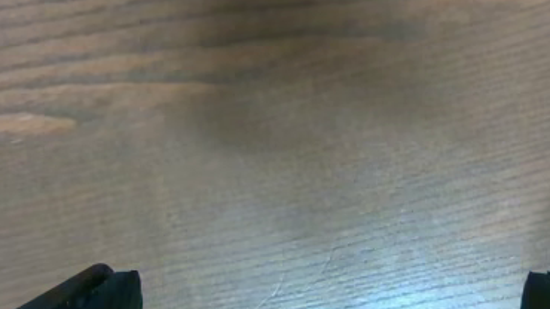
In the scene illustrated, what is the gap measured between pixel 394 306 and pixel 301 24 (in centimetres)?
14.8

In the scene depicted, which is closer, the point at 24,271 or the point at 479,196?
the point at 479,196

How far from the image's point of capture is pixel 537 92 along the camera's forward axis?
0.747 ft

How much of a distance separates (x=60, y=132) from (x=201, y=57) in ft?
0.265

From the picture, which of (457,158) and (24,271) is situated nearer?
(457,158)

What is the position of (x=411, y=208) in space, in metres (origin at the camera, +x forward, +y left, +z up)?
(0.235, -0.068, -0.027)

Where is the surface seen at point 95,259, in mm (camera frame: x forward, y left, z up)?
(254, 87, -51)

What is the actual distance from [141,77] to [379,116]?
122mm

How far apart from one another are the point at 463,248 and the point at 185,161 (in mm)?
144

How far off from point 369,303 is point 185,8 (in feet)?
0.575

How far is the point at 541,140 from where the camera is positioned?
0.744 ft

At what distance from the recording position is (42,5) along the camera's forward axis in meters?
0.261

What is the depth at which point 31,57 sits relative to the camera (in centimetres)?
26.1

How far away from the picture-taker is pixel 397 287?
0.769 feet

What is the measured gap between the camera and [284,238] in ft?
0.795

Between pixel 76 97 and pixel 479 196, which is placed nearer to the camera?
pixel 479 196

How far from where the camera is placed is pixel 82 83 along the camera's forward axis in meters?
0.257

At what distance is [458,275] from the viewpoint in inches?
9.09

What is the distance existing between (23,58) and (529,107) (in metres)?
0.260

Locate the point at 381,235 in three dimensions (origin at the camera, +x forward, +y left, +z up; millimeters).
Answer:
(236, -53, -40)

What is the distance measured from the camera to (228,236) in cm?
24.6
